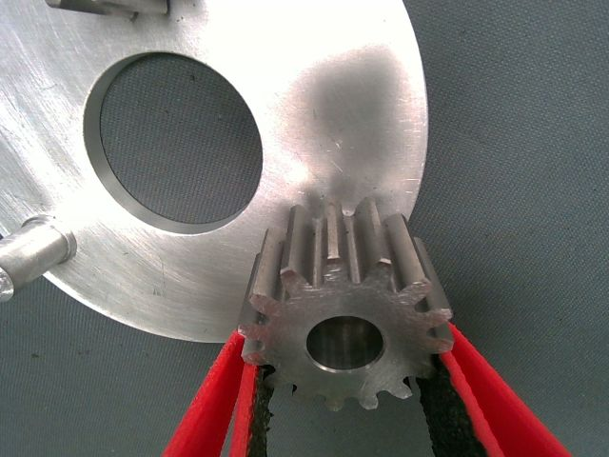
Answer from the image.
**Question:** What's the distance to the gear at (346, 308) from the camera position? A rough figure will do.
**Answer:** Close to 7 cm.

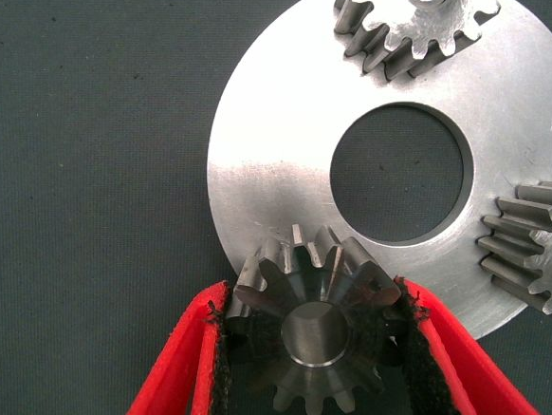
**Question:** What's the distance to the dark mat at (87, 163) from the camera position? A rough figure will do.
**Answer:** Close to 14 cm.

